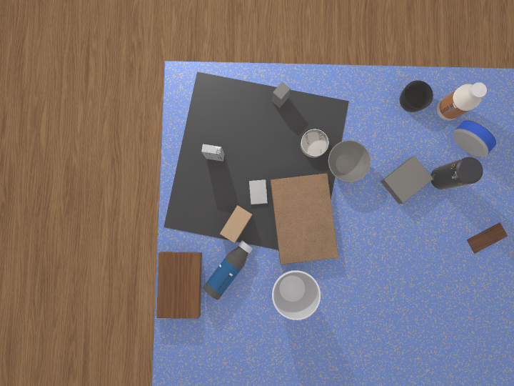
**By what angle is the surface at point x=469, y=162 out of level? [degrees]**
3 degrees

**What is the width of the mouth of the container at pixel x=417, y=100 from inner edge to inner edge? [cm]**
6 centimeters

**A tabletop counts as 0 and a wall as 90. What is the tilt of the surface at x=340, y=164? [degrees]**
2 degrees

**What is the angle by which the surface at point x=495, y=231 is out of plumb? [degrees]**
90 degrees

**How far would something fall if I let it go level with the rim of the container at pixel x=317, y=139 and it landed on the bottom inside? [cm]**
2 centimeters

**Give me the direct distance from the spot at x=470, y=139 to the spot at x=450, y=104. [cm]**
9 centimeters

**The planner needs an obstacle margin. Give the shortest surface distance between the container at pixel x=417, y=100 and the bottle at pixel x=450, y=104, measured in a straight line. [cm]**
3 centimeters

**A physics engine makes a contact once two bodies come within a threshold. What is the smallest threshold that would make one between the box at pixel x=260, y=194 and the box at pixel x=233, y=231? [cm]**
2 centimeters

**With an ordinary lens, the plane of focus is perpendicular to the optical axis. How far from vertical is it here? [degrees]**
85 degrees

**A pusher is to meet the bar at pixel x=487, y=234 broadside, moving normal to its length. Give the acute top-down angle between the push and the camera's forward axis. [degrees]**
27 degrees

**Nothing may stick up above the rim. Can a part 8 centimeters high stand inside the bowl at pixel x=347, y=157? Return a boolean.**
false

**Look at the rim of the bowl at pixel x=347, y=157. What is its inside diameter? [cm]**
9 centimeters

